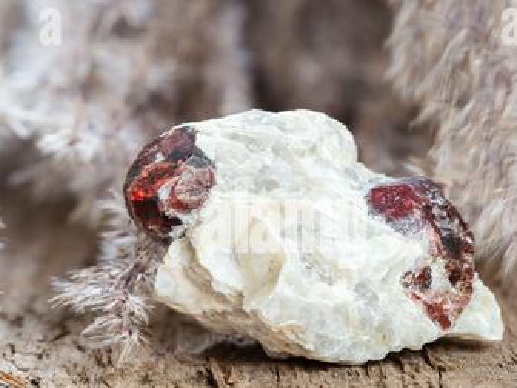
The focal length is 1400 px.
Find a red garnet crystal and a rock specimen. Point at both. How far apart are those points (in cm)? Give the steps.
Red garnet crystal: pixel (443, 245), depth ≈ 14.5 cm
Rock specimen: pixel (303, 240), depth ≈ 14.0 cm
Difference across the image ≈ 1.5 cm
Depth difference = 14.5 - 14.0 = 0.5 cm
Total distance = sqrt(difference across the image^2 + depth difference^2) = sqrt(1.5^2 + 0.5^2) = 1.6 cm
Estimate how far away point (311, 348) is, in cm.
14.1
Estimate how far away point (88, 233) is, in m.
0.188
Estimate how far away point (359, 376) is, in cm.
14.3
